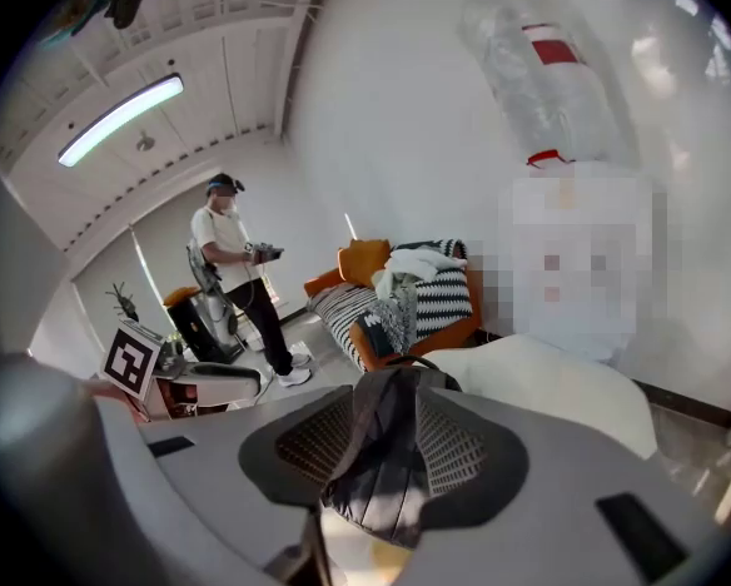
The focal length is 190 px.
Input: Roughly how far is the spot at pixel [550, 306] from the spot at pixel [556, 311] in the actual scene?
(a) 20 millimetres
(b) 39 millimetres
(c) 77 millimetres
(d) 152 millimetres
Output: a
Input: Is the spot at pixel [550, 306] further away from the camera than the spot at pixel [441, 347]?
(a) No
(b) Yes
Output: a
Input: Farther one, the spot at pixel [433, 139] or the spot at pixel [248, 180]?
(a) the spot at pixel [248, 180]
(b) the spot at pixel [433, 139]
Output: a
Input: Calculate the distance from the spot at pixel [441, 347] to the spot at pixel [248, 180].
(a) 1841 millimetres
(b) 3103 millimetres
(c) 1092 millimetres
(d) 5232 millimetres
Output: b
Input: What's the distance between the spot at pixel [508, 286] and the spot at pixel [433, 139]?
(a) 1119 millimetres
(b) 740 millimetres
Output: b
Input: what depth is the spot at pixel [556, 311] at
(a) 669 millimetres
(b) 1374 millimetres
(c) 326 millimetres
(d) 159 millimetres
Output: c
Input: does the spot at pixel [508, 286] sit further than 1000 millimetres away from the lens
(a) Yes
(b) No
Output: b
